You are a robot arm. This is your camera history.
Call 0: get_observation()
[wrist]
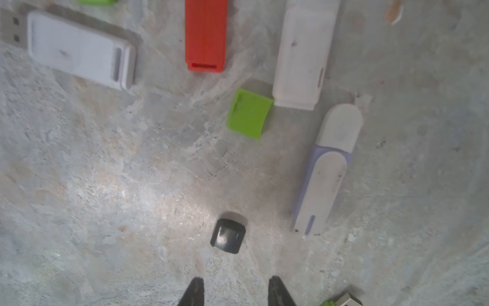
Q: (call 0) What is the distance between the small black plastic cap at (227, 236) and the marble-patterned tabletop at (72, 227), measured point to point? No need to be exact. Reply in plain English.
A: Around 10 centimetres, point to point.
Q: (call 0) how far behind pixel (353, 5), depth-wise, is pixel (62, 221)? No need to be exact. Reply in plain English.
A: Close to 2 centimetres.
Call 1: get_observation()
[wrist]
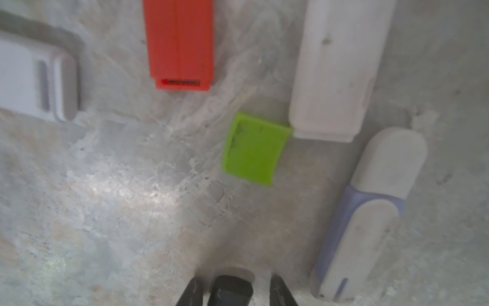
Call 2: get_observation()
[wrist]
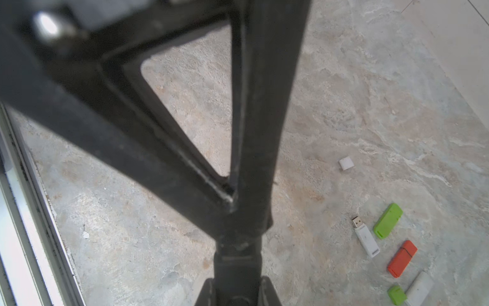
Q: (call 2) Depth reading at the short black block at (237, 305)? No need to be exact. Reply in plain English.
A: Estimated at 8 centimetres.
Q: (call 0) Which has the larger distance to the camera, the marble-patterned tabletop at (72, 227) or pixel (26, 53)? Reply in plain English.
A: The marble-patterned tabletop at (72, 227).
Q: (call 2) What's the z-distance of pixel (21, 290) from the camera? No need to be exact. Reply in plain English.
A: Estimated at 22 centimetres.
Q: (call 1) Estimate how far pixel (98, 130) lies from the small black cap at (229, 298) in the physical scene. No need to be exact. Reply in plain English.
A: About 8 centimetres apart.
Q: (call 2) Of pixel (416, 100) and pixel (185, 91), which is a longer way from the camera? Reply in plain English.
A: Pixel (416, 100) is more distant.
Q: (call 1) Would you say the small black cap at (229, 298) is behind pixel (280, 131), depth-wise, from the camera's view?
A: yes
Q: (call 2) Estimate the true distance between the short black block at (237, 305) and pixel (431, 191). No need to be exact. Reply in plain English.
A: Roughly 42 centimetres.
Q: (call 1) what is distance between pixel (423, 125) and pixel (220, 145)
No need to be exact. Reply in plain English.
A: About 7 centimetres.
